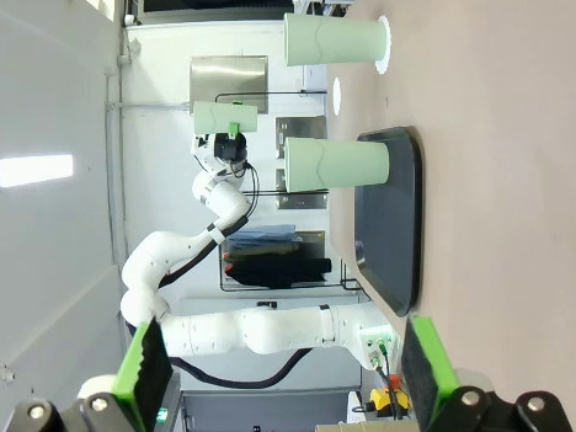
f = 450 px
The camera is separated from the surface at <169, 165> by 170.0 inches.
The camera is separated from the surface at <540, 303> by 11.6 inches.
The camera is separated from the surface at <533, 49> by 11.2 inches.
